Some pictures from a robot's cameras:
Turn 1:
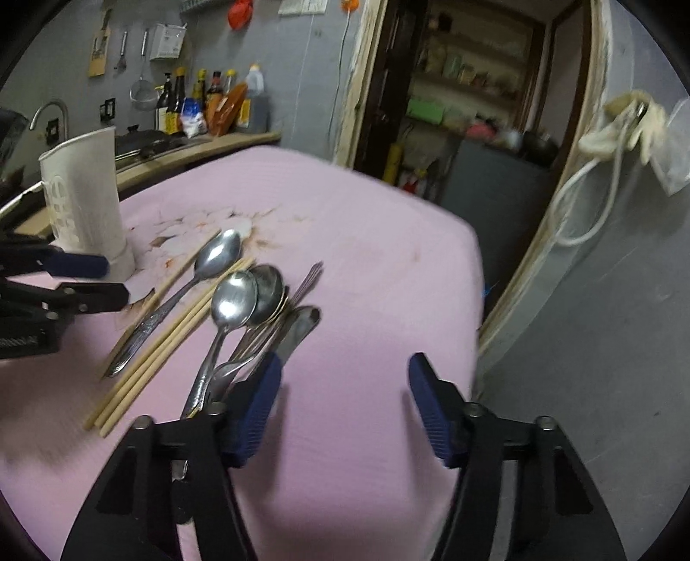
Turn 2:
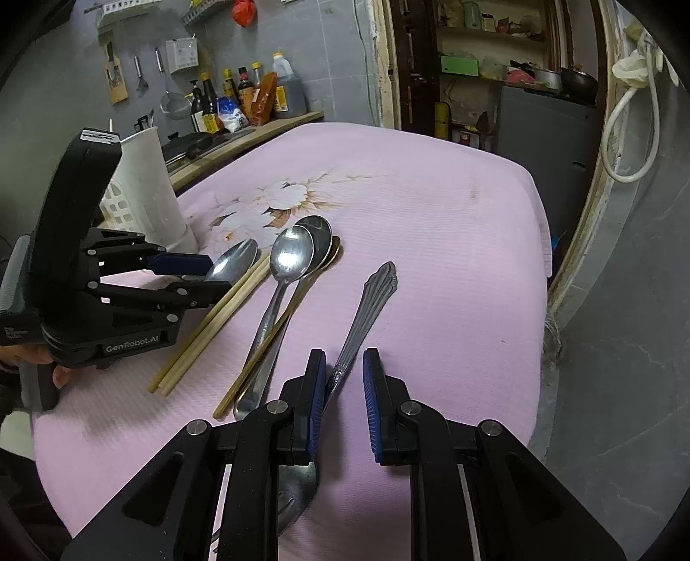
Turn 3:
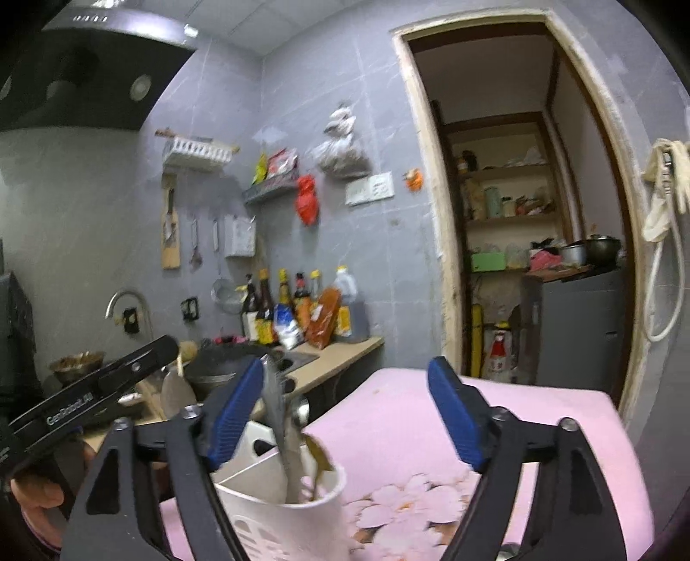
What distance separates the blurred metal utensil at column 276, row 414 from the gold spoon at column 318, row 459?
About 0.044 metres.
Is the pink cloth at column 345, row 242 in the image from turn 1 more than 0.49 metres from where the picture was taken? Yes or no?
No.
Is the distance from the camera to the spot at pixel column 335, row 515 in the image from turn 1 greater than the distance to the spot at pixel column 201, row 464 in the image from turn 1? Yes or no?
Yes.
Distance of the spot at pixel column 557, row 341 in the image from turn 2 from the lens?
About 0.744 metres.
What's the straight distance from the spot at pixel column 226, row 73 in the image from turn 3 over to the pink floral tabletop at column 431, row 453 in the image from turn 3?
About 1.575 metres.
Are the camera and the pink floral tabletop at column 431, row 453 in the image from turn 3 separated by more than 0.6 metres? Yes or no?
No.
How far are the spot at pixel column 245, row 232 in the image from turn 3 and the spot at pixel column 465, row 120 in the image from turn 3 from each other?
About 1.846 metres.
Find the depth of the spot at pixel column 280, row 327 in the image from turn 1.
About 0.170 metres.
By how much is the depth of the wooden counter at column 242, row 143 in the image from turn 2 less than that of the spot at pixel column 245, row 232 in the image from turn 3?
0.414 metres.
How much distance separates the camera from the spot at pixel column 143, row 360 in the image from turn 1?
About 0.132 metres.
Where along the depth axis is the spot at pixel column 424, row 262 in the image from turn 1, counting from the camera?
About 0.260 metres.
